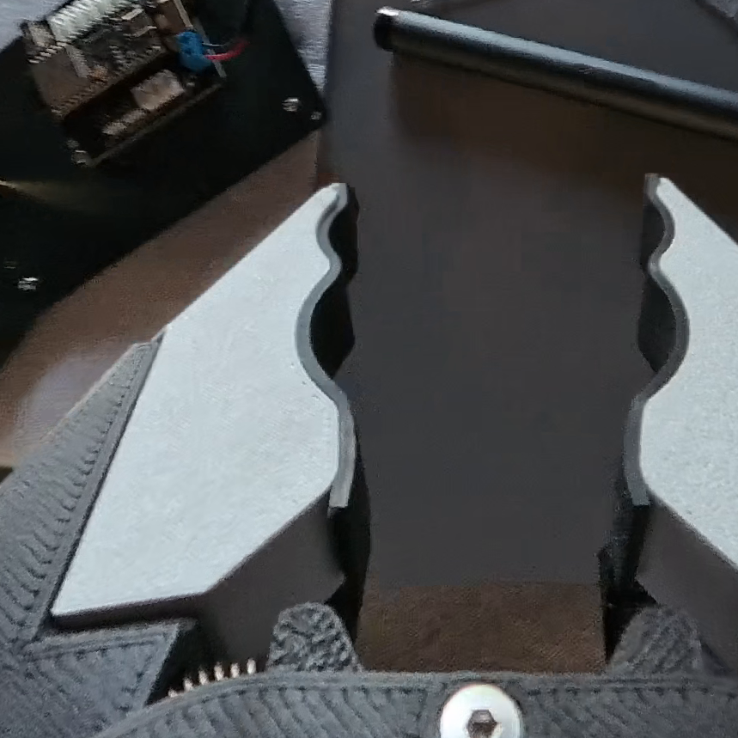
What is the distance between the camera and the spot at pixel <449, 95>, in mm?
253
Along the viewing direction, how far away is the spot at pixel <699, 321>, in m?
0.088
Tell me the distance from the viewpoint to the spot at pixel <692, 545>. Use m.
0.066
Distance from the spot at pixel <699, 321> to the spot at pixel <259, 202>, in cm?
22.7
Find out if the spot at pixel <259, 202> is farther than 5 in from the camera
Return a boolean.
true
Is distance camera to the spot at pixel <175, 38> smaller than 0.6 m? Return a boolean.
true
